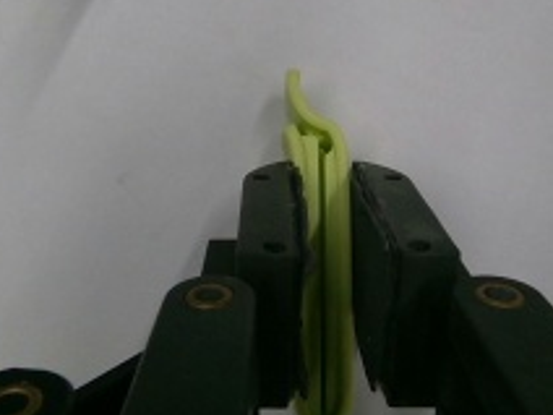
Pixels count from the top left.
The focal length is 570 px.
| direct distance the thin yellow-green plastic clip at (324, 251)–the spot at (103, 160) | 5 cm. |
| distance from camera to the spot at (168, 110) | 12 cm. |
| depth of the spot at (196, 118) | 12 cm. |
